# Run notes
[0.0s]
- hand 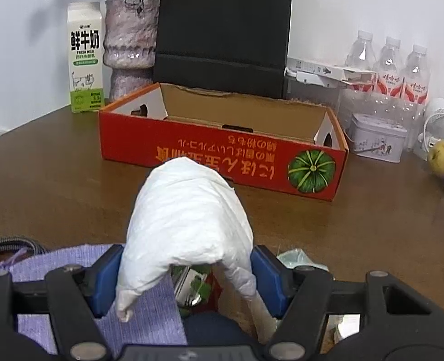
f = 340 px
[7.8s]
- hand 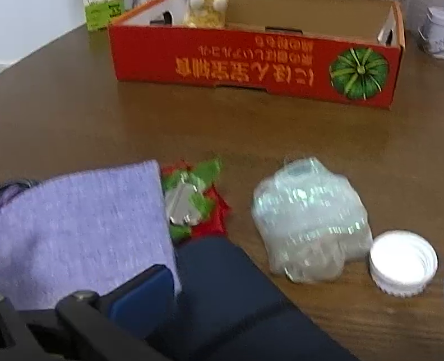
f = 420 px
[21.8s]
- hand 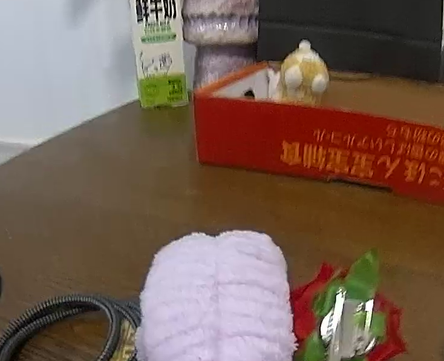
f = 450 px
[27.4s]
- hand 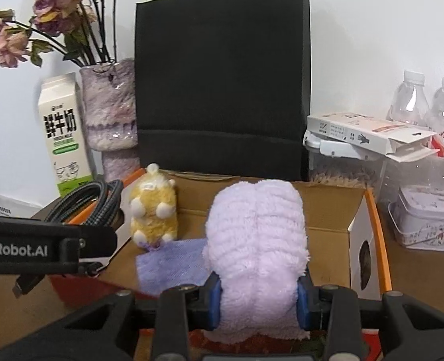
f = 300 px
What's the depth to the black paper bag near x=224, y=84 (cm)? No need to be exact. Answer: 37
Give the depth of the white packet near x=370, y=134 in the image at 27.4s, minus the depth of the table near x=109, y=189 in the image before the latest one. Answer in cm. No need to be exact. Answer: -10
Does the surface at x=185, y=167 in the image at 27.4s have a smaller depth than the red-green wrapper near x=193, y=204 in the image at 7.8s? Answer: No
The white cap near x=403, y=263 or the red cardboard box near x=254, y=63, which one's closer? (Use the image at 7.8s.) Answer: white cap
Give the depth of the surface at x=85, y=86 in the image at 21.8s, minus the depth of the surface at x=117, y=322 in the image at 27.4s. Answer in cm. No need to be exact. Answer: 86
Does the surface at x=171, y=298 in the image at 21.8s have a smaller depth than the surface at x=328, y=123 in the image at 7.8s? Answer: Yes
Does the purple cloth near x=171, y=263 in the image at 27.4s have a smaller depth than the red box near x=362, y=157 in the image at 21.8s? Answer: Yes
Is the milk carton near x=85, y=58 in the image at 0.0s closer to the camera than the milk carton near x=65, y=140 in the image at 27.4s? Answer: No
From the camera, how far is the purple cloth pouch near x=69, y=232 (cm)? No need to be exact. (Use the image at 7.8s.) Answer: 22
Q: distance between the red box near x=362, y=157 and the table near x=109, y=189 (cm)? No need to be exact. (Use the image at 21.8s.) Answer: 23
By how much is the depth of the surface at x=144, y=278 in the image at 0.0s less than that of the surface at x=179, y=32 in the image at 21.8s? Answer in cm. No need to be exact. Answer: 54
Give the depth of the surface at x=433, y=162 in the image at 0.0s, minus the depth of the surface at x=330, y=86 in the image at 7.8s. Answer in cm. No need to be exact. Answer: 12
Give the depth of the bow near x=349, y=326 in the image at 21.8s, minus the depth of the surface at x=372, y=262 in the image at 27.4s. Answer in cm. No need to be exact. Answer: -6
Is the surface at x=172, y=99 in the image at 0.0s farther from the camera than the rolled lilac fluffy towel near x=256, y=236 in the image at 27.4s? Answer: Yes
